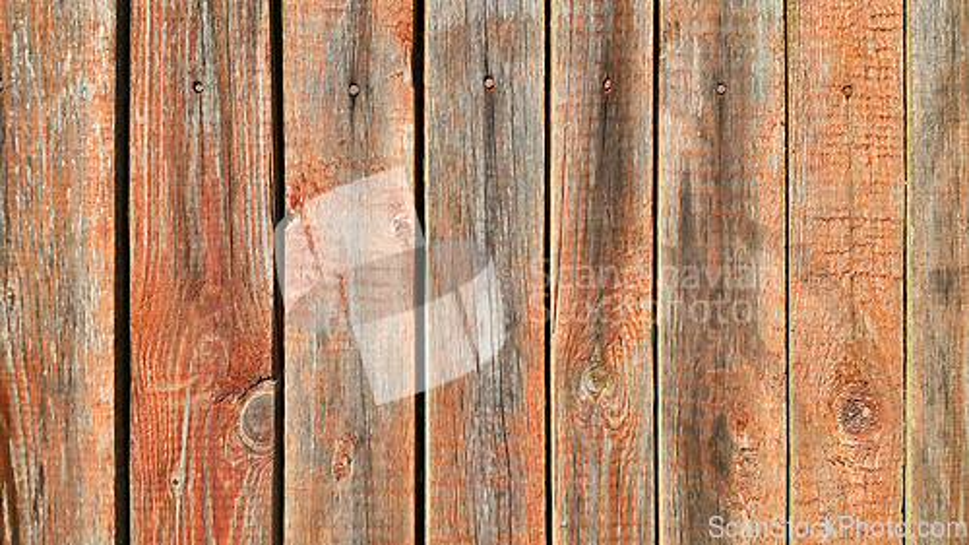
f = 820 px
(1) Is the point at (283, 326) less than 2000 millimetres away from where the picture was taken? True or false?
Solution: True.
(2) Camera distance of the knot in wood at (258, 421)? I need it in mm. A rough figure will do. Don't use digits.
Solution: Six hundred forty-nine millimetres.
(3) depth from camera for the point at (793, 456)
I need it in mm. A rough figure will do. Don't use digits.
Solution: Six hundred fifty-four millimetres.
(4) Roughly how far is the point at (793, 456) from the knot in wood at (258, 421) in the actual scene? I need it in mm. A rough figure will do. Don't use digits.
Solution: Four hundred twenty-five millimetres.
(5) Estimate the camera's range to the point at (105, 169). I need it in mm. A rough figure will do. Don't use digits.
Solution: Six hundred forty-three millimetres.
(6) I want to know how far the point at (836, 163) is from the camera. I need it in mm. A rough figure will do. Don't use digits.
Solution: Six hundred fifty-three millimetres.
